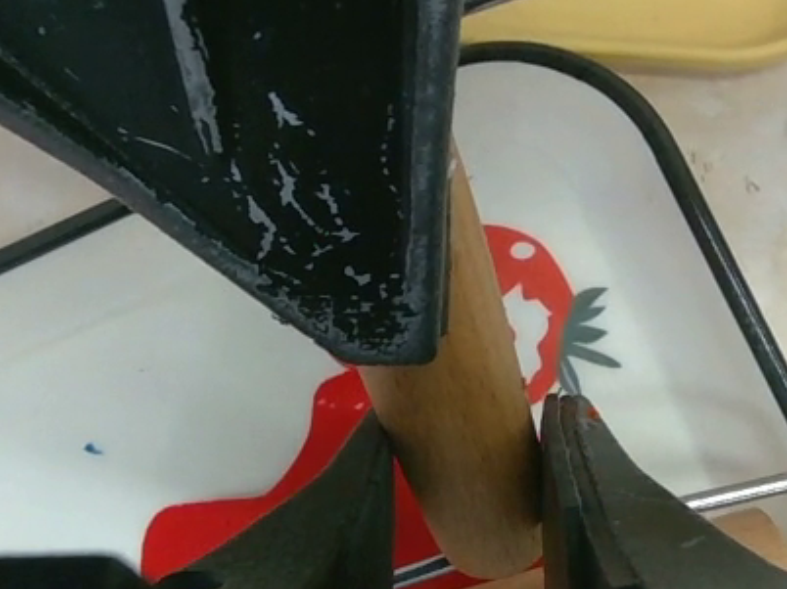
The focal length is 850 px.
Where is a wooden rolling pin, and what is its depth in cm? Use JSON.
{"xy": [449, 406], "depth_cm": 12.3}
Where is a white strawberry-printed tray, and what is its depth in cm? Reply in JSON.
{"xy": [40, 421], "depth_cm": 21.1}
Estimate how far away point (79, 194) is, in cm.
22.2
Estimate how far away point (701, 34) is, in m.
0.21
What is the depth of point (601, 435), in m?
0.13
